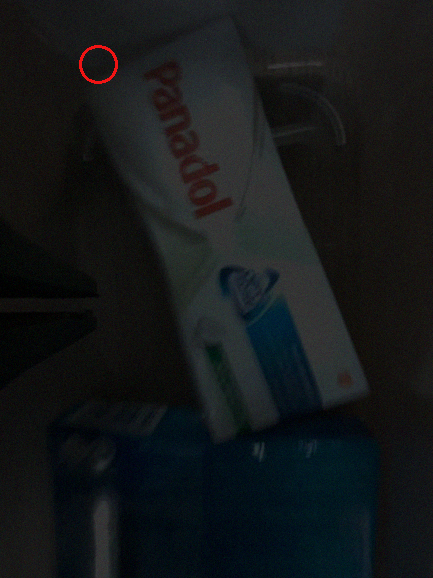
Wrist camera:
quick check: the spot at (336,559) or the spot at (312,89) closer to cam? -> the spot at (336,559)
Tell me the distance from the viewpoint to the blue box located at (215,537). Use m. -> around 0.125 m
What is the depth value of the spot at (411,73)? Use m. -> around 0.146 m
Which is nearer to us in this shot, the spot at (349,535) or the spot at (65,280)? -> the spot at (65,280)
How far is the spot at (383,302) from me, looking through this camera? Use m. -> around 0.152 m
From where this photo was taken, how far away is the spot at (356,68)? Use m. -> around 0.148 m
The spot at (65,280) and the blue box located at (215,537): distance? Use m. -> around 0.102 m
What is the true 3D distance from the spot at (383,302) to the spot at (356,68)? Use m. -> around 0.088 m
